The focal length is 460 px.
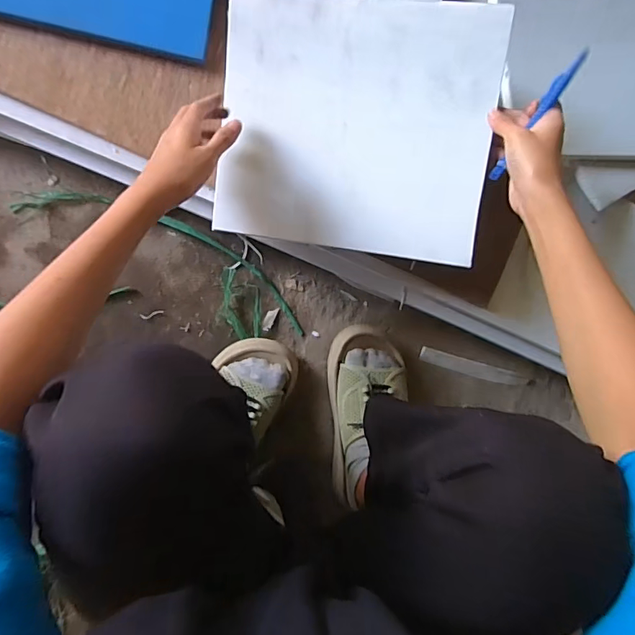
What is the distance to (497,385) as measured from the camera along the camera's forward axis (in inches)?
26.12

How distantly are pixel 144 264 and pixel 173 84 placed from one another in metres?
0.219

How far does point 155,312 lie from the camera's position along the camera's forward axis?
0.608 meters

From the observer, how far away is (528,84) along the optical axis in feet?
1.691

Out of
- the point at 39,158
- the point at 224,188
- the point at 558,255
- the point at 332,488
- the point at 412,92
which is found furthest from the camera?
the point at 332,488

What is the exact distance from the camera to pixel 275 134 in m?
0.488

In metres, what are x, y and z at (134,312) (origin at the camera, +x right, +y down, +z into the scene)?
(-0.233, -0.007, 0.603)

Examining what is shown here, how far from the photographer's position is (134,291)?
23.59 inches

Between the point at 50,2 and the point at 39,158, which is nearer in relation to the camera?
the point at 50,2

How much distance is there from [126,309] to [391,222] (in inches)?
13.84

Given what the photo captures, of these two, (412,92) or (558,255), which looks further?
(412,92)

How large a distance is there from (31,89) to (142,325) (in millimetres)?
289

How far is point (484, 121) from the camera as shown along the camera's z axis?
0.446 m

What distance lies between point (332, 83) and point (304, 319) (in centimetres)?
29.5

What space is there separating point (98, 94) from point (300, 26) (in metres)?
0.227

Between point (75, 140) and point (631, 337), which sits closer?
point (631, 337)

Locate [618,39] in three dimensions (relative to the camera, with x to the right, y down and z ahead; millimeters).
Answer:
(384, -354, 558)

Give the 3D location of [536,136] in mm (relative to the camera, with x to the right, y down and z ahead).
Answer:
(194, -160, 395)

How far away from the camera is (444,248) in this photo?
1.569ft

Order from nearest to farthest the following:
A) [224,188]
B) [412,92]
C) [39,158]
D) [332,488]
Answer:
[412,92]
[224,188]
[39,158]
[332,488]

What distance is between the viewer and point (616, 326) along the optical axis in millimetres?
334

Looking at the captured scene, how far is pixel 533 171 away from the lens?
390 millimetres

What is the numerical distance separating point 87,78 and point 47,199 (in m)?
0.165
